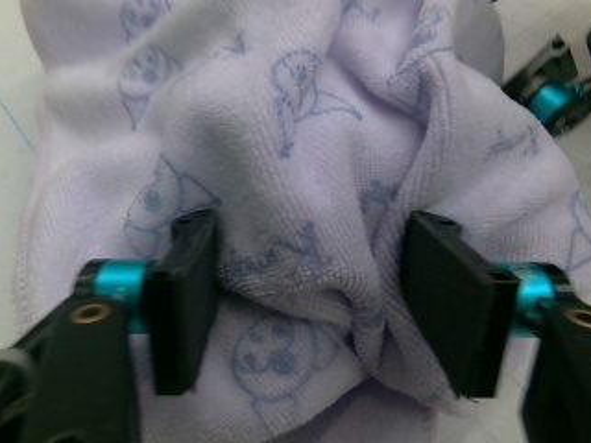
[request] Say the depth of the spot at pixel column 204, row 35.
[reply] Roughly 0.104 meters.
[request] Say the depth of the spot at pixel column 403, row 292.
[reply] Roughly 0.097 meters.
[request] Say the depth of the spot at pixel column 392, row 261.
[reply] Roughly 0.098 meters.
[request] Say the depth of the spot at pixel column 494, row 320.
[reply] Roughly 0.069 meters.
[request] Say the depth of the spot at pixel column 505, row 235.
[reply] Roughly 0.099 meters.
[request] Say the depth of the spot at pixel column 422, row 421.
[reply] Roughly 0.135 meters.
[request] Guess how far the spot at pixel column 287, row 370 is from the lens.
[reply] Around 0.094 meters.
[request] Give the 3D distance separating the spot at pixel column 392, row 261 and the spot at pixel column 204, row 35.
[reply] It's about 0.075 meters.
